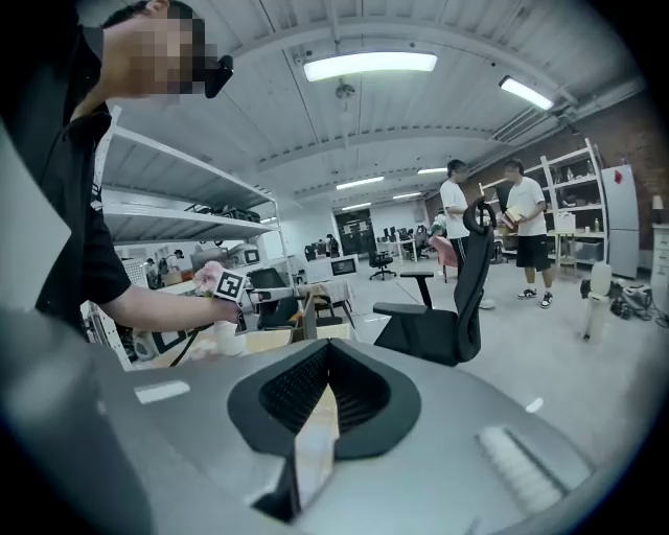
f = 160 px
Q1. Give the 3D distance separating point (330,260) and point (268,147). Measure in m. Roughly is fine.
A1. Approx. 2.23m

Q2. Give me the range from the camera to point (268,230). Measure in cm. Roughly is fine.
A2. Approx. 186cm

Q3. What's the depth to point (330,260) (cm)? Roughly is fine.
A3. Approx. 181cm

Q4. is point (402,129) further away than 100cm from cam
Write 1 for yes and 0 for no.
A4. 1

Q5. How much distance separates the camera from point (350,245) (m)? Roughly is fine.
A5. Approx. 5.06m

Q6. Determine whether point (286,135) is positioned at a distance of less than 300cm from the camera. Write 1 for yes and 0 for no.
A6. 1

